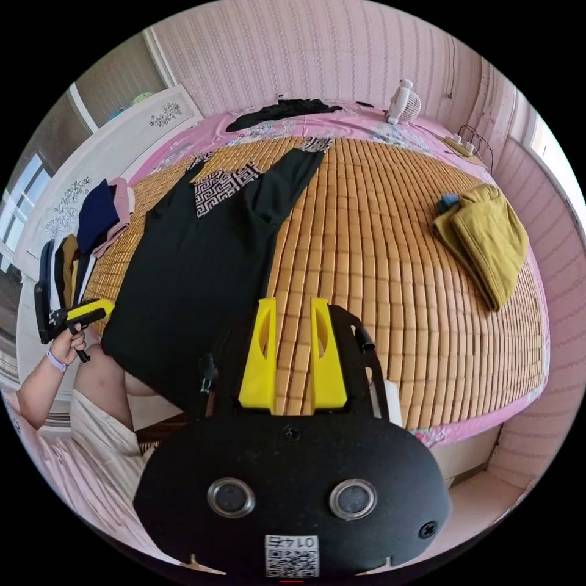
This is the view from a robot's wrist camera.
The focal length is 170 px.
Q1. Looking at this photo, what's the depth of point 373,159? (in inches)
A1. That's 14.4 inches.

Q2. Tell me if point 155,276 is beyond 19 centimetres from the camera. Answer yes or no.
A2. yes

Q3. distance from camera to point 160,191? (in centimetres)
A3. About 45.1 centimetres.

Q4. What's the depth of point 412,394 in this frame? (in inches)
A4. The depth is 7.4 inches.

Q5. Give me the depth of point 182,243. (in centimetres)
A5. Maybe 31.6 centimetres.

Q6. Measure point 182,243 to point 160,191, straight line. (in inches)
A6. Roughly 15.8 inches in a straight line.

